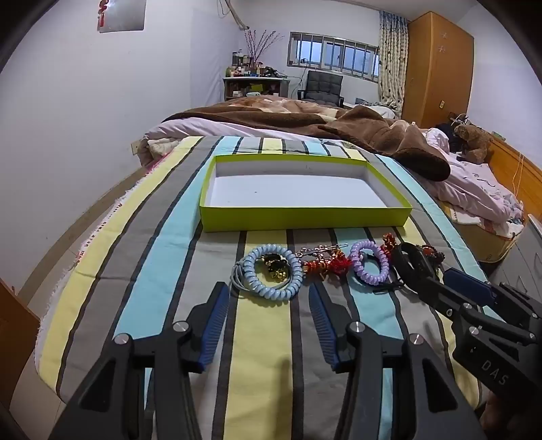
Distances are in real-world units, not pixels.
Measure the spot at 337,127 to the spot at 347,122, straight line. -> 9.6 cm or so.
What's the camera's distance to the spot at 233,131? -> 64.3 cm, roughly.
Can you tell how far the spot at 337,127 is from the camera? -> Its depth is about 70.6 cm.
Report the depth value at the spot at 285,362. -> It's 13.0 cm away.
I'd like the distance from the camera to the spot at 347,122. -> It's about 74.8 cm away.
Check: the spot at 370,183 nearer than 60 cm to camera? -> Yes.
